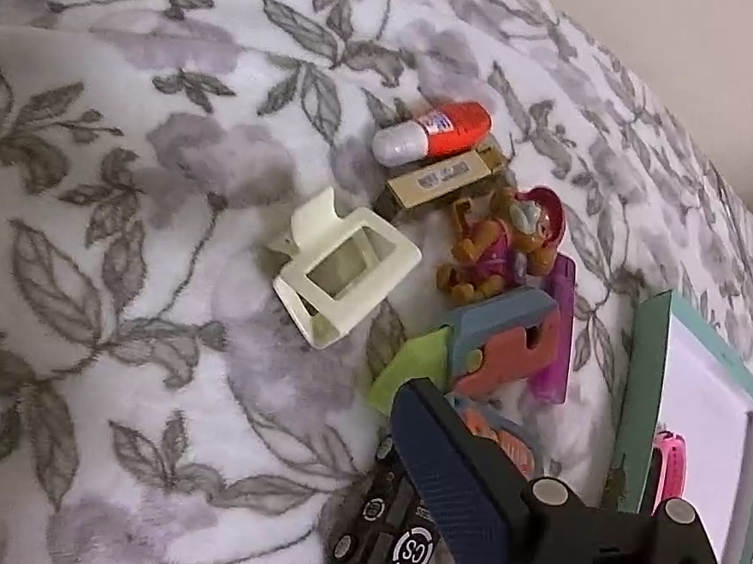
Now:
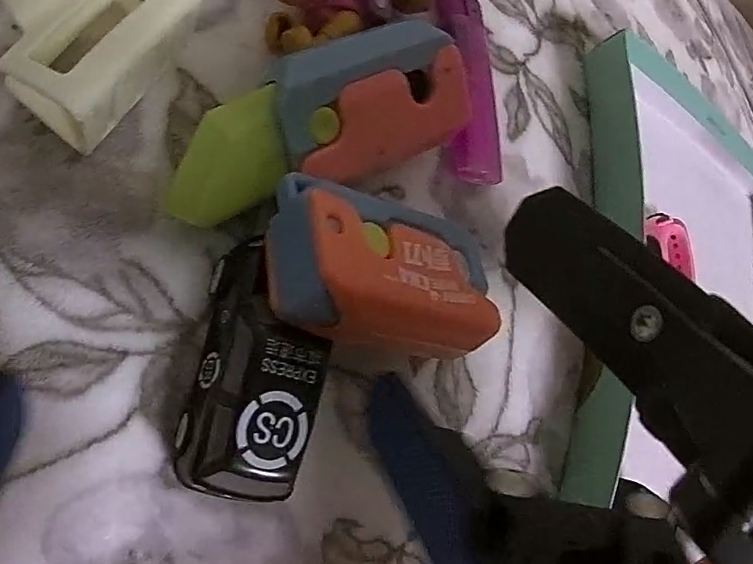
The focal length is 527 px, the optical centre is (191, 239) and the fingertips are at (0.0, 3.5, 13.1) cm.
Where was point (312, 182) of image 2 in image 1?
[462, 399]
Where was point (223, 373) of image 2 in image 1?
[387, 512]
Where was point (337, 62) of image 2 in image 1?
[491, 319]
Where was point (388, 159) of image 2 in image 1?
[501, 384]
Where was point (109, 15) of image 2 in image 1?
[346, 246]
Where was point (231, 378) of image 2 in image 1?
[393, 516]
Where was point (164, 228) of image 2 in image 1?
[357, 410]
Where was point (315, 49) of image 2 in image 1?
[478, 306]
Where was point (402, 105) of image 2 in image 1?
[519, 350]
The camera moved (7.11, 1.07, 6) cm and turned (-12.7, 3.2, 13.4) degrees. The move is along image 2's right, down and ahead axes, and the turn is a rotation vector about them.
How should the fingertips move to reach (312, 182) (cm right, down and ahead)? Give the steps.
Match in image 1: (462, 399)
Lens distortion: too large to triangulate
Estimated depth ~ 12.8 cm
Right of the camera = (x - centre x) * depth / focal length = (312 - 191) * 12.8 / 527 = 2.9 cm
Down from the camera = (y - centre y) * depth / focal length = (182 - 239) * 12.8 / 527 = -1.4 cm
From the fingertips = (right, down, depth) - fingertips = (2.9, -1.4, 12.8) - (0.0, 3.5, 13.1) = (2.9, -4.9, -0.3) cm
Would the fingertips close on that exact spot? no
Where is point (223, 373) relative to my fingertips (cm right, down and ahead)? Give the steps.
Match in image 1: (387, 512)
Lens distortion: too large to triangulate
Estimated depth ~ 12.4 cm
Right of the camera = (x - centre x) * depth / focal length = (223 - 191) * 12.4 / 527 = 0.8 cm
Down from the camera = (y - centre y) * depth / focal length = (373 - 239) * 12.4 / 527 = 3.2 cm
From the fingertips = (right, down, depth) - fingertips = (0.8, 3.2, 12.4) - (0.0, 3.5, 13.1) = (0.8, -0.3, -0.7) cm
Would the fingertips close on that exact spot? yes
